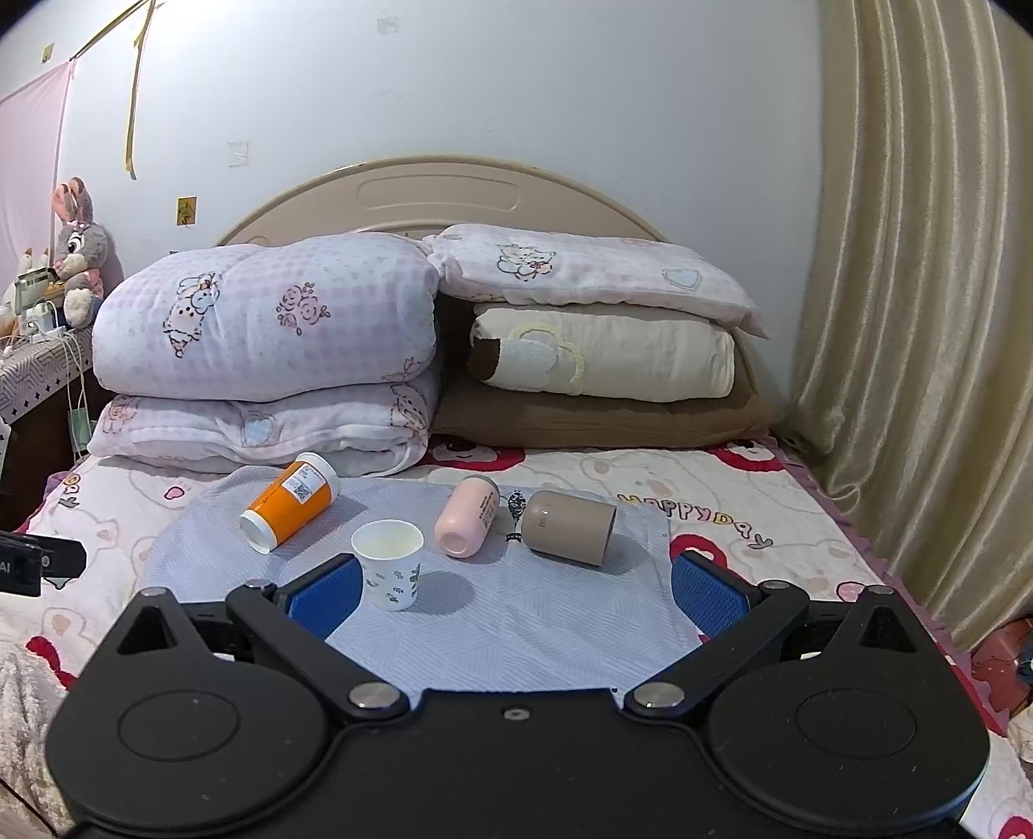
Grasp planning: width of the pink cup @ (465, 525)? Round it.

6 cm

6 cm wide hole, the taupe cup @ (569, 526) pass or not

no

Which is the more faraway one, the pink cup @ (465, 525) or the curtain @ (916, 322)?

the curtain

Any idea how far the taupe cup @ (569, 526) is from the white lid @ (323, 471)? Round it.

33 cm

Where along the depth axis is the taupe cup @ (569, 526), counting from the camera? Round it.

55 cm

